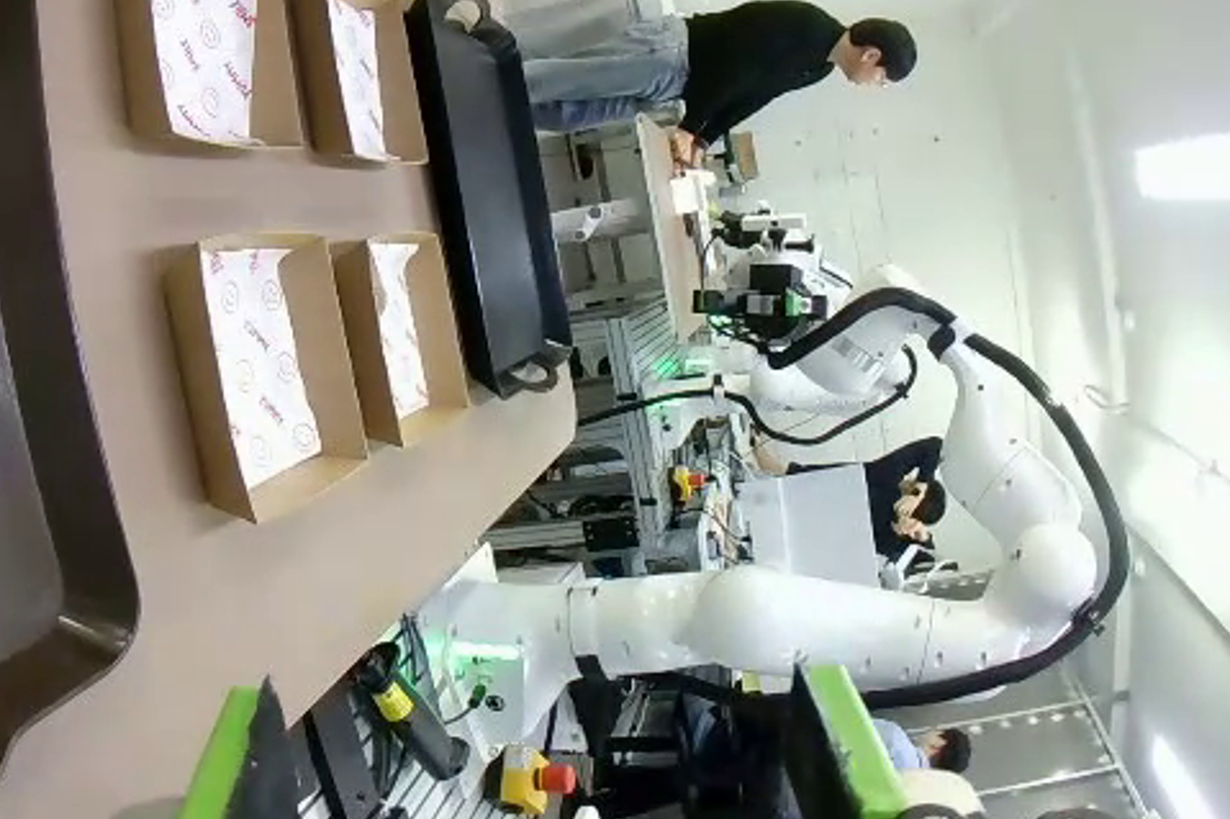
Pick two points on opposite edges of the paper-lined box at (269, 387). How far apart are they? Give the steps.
Physical size ≈ 15.6 cm
Endpoints: (240, 235), (293, 507)
Apparent size = √((293 − 240)² + (507 − 235)²) = 277 px
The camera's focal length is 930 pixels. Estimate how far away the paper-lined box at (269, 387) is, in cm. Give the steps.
Depth = focal length × physical size ÷ apparent size = 930 × 15.6 ÷ 277 = 52.4 cm
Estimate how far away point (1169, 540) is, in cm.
317.4
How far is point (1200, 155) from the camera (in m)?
2.520
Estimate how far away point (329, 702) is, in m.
0.763
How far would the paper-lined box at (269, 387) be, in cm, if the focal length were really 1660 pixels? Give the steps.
Depth = focal length × physical size ÷ apparent size = 1660 × 15.6 ÷ 277 = 93.5 cm
